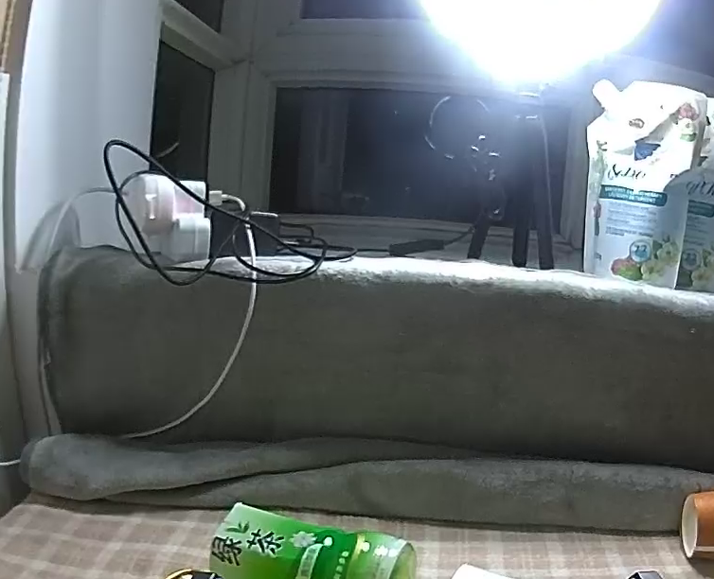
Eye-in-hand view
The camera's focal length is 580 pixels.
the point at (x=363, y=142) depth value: 1244 mm
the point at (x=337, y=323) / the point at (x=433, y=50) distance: 879 mm
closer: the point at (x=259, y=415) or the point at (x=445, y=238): the point at (x=259, y=415)
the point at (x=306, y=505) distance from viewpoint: 441 mm
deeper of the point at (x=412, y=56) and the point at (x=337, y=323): the point at (x=412, y=56)
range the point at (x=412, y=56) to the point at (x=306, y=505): 985 mm
